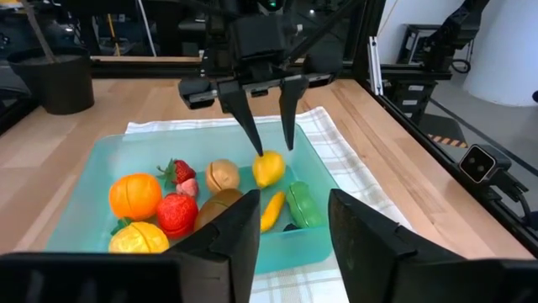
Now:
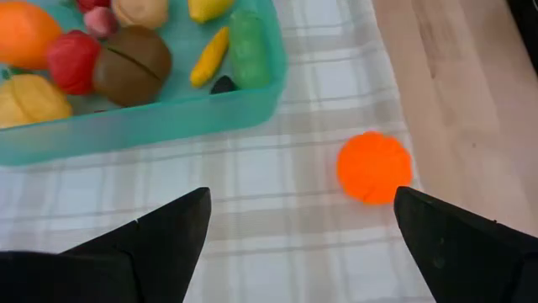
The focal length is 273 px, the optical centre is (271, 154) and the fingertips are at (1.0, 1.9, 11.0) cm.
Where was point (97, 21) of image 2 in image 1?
[189, 187]
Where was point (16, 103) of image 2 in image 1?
[143, 240]
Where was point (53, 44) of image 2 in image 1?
[169, 200]
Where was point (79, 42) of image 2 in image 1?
[186, 199]
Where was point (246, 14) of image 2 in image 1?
[298, 182]
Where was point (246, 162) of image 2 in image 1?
[318, 293]
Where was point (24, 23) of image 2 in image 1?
[149, 186]
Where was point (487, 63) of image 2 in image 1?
[462, 213]
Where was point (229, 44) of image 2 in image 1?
[285, 202]
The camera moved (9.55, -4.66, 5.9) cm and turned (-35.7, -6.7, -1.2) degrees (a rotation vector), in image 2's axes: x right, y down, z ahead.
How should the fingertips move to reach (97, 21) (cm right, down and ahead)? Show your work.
Same point in image 1: (189, 187)
Lens distortion: small
Corrected for the turn = (189, 187) rotated by (35.7, 6.7, 1.2) degrees = (217, 4)
Shift in x = 217 − 97 = 120 px
Pixels from centre = 217 − 271 = -54 px
Depth = (focal length × move right − pixels from centre × move ahead) ÷ shift = (273 × 9.55 − (-54) × 5.9) ÷ 120 = (2607.15 − (-318.6)) ÷ 120 = 2925.75 ÷ 120 = 24.4 cm
Right of the camera ≈ -15.8 cm
Down from the camera ≈ -12.0 cm
From the fingertips = (right, down, depth) − fingertips = (-15.8, -12.0, 24.4) − (1.0, 1.9, 11.0) = (-16.8, -13.9, 13.4) cm
Between the fingers? no
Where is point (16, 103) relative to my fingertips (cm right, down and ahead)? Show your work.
Same point in image 1: (143, 240)
Lens distortion: small
Corrected for the turn = (143, 240) rotated by (35.7, 6.7, 1.2) degrees = (180, 62)
Shift in x = 180 − 16 = 164 px
Pixels from centre = 180 − 271 = -91 px
Depth = (focal length × move right − pixels from centre × move ahead) ÷ shift = (273 × 9.55 − (-91) × 5.9) ÷ 164 = (2607.15 − (-536.9)) ÷ 164 = 3144.05 ÷ 164 = 19.2 cm
Right of the camera ≈ -18.2 cm
Down from the camera ≈ -3.6 cm
From the fingertips = (right, down, depth) − fingertips = (-18.2, -3.6, 19.2) − (1.0, 1.9, 11.0) = (-19.2, -5.5, 8.2) cm
Between the fingers? no
